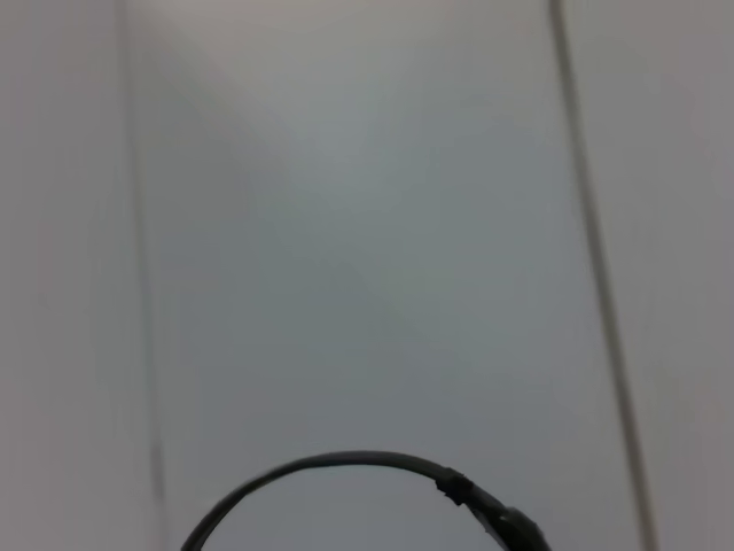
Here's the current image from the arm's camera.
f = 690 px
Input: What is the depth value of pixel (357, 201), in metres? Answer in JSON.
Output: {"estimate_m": 0.508}
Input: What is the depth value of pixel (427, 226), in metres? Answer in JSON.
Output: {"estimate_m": 0.481}
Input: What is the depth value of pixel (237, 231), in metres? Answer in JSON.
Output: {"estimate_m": 0.558}
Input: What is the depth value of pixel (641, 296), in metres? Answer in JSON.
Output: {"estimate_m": 0.411}
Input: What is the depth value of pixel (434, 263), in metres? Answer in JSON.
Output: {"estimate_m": 0.476}
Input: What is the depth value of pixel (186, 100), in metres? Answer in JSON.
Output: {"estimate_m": 0.589}
